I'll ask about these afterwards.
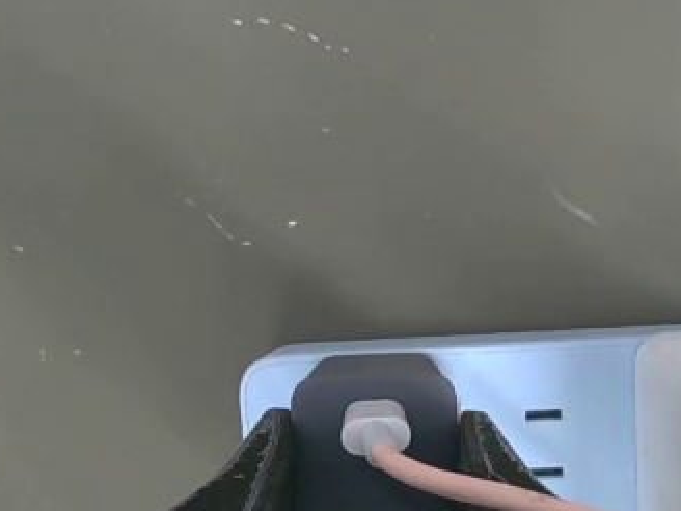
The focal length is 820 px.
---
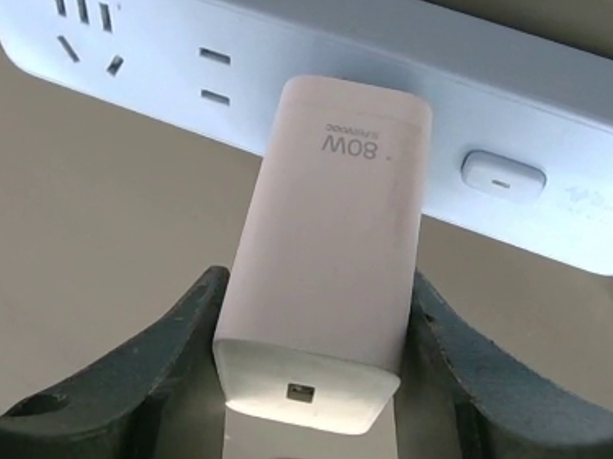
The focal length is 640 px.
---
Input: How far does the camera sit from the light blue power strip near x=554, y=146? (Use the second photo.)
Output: roughly 13 centimetres
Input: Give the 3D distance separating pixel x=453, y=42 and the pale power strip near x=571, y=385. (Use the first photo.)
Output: roughly 8 centimetres
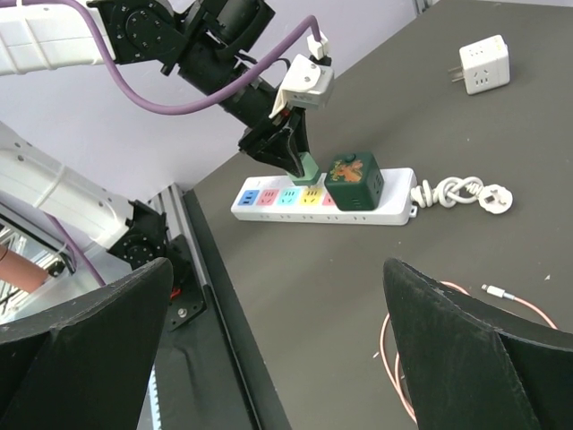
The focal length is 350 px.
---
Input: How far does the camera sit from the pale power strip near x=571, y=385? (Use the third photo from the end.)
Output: roughly 17 centimetres
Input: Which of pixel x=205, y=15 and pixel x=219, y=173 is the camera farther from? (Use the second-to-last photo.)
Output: pixel x=219, y=173
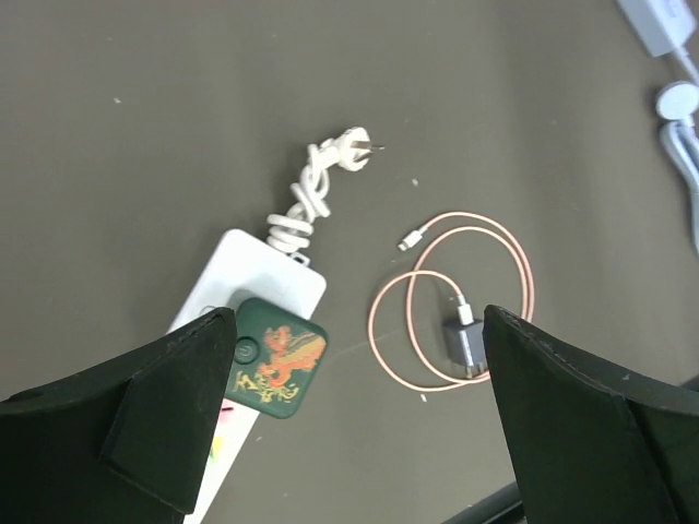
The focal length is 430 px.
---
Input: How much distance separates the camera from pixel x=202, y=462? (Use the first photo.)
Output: roughly 20 centimetres
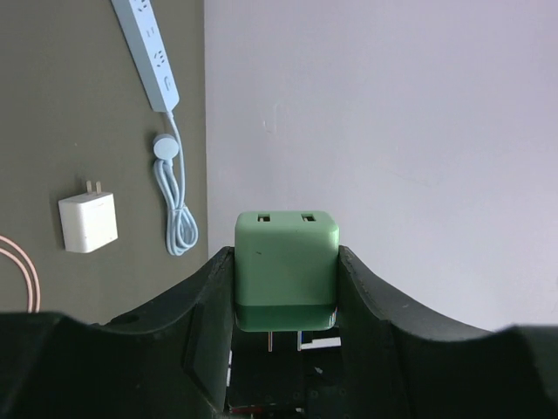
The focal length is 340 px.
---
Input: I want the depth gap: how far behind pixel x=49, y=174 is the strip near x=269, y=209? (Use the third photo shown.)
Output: roughly 14 centimetres
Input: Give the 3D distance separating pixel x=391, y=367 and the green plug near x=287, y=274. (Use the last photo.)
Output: roughly 7 centimetres
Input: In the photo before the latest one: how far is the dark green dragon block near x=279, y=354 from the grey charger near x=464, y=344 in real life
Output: roughly 18 centimetres
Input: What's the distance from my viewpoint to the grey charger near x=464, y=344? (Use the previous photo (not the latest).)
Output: roughly 35 centimetres
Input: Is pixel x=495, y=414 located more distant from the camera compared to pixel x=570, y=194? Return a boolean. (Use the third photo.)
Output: false
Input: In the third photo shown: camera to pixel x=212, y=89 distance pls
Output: roughly 39 centimetres
